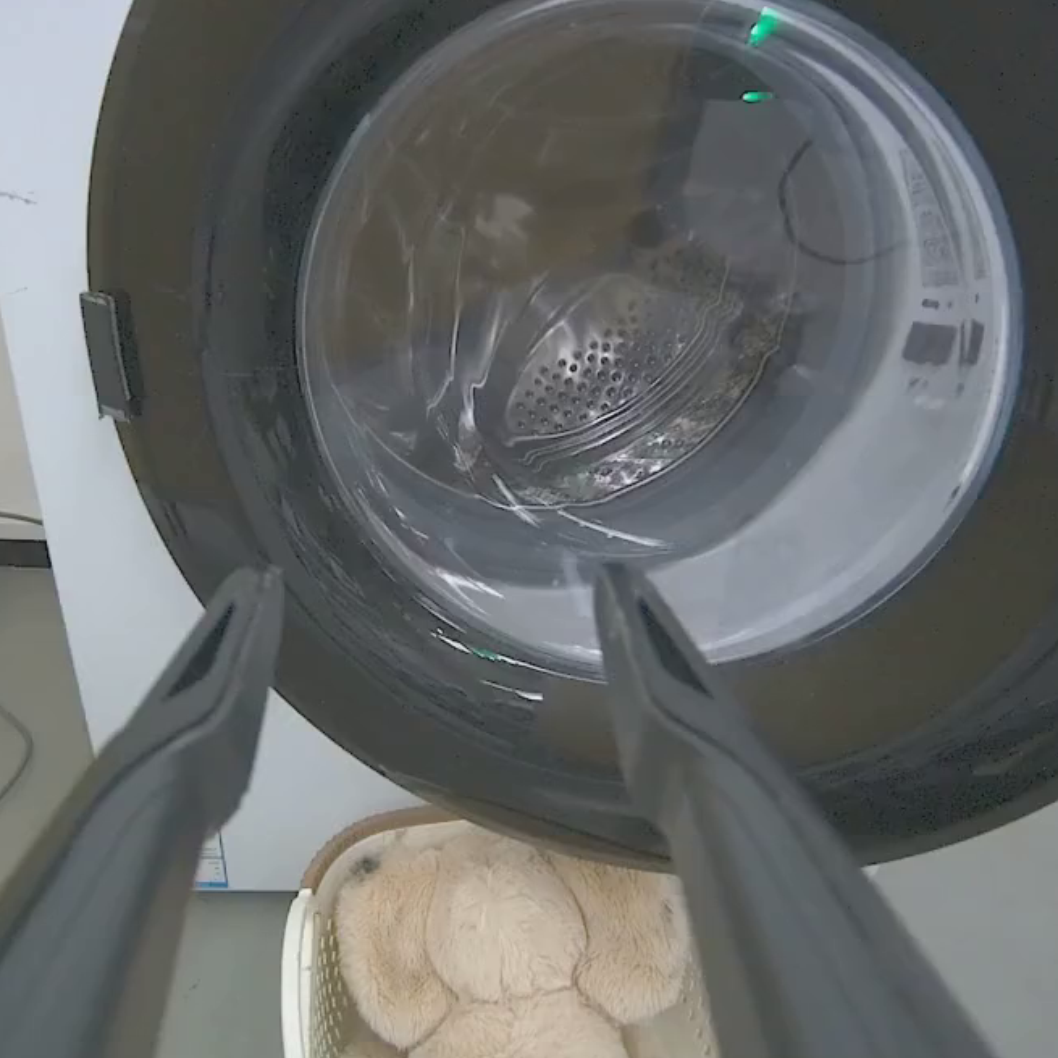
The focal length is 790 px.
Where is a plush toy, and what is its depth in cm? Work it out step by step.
Position in the image: (514, 948)
Edges: (348, 986), (682, 986)
Size in the image = 682 - 348 = 334 px
Real size ≈ 19.8 cm
Depth = focal length × real size / size in the image = 790 × 19.8 / 334 = 46.8 cm
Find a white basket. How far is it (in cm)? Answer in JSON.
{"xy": [672, 1045], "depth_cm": 50.6}
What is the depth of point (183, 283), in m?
0.361
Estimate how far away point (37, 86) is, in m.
0.341
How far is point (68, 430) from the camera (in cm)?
41.9
